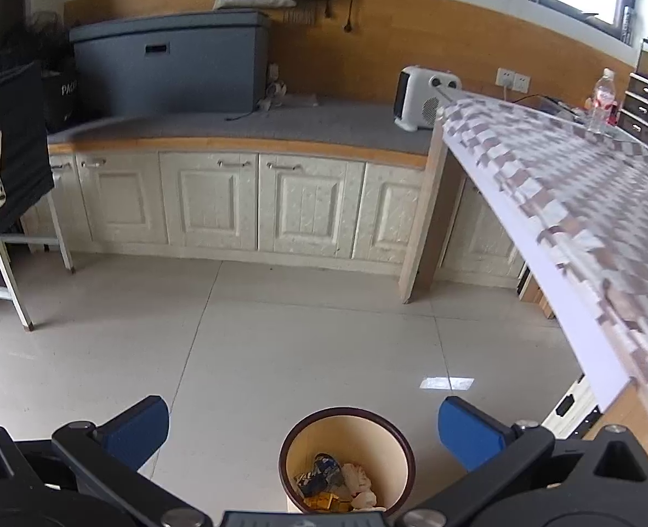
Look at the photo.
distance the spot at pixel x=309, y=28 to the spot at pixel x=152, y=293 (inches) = 48.7
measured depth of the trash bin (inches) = 32.4
